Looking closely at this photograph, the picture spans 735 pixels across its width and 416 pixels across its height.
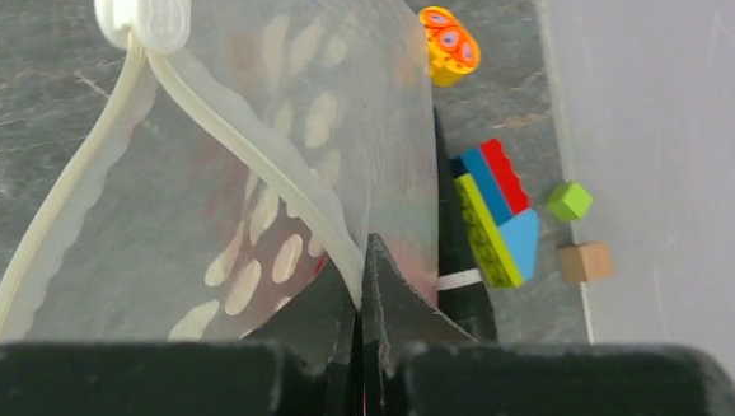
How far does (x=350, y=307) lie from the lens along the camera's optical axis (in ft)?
0.314

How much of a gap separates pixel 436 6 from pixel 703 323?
12.74 inches

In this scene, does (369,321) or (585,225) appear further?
(585,225)

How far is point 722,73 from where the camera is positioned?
39.7cm

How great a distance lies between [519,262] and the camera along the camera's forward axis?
0.433m

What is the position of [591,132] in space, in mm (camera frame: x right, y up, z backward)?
(210, 70, -511)

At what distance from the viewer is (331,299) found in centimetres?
9.9

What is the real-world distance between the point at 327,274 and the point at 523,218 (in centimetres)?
35.4

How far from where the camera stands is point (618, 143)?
19.14 inches

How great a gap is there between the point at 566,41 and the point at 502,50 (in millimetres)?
77

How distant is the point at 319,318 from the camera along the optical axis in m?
0.090

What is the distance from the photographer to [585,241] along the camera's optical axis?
0.501m

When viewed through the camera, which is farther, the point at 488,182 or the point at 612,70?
the point at 612,70

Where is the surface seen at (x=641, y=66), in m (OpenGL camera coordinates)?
(0.233, 0.120, -0.460)

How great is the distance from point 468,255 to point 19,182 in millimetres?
310

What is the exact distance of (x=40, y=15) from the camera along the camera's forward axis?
36.6 cm

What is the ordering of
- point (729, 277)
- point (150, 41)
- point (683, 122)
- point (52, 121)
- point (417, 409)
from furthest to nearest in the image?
point (683, 122) → point (729, 277) → point (52, 121) → point (150, 41) → point (417, 409)

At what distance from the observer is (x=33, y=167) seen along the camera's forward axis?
1.155 ft

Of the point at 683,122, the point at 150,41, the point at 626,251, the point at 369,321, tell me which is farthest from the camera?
the point at 626,251

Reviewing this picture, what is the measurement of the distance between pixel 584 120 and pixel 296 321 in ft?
1.604

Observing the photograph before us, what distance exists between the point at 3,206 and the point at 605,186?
0.475 metres

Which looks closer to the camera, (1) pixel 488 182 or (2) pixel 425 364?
(2) pixel 425 364

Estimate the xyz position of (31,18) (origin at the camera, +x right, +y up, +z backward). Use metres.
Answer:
(-0.228, 0.129, -0.364)
